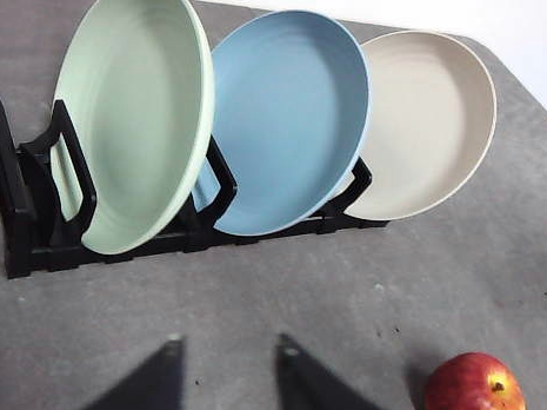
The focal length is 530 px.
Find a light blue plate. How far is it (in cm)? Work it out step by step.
Pixel: (287, 120)
Opposite edges: (270, 233), (301, 10)
Apparent span = √((301 - 270)² + (233 - 10)²) = 225 px
Real span ≈ 19.2 cm
Depth = focal length · real span / apparent span = 530 · 19.2 / 225 = 45.2 cm
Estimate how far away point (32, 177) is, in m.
0.435
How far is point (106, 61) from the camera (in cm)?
43.4
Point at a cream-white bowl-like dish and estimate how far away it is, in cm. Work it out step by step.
Pixel: (425, 105)
Opposite edges: (416, 215), (434, 33)
Apparent span = √((434 - 416)² + (215 - 33)²) = 183 px
Real span ≈ 18.6 cm
Depth = focal length · real span / apparent span = 530 · 18.6 / 183 = 53.9 cm
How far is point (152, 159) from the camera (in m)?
0.391
